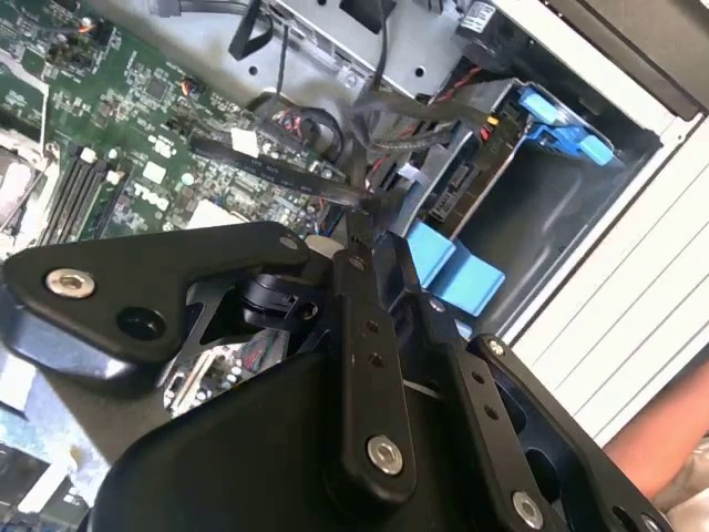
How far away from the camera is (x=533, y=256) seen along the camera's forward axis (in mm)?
229

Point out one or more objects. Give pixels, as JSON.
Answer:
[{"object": "thin black disk wire", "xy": [289, 171]}]

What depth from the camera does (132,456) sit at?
2.17 inches

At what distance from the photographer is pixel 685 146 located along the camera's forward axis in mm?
356

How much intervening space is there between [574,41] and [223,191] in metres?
0.242

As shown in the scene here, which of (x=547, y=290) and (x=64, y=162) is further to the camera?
(x=64, y=162)

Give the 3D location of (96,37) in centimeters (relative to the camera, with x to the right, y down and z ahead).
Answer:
(-16.8, -14.9, 28.3)

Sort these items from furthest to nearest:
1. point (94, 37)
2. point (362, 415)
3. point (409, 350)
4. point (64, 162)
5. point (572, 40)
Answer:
point (64, 162)
point (94, 37)
point (572, 40)
point (409, 350)
point (362, 415)

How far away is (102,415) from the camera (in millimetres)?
63

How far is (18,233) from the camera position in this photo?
32.5 cm

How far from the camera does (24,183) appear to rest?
0.312 metres

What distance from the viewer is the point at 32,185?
31.3cm

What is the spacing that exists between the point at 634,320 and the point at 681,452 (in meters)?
0.279

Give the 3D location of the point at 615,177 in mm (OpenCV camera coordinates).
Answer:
(121, -41, 201)

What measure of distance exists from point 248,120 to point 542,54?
197mm

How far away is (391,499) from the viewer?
5.9 cm

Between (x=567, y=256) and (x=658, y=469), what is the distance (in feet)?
1.746

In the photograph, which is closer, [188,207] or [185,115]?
[185,115]
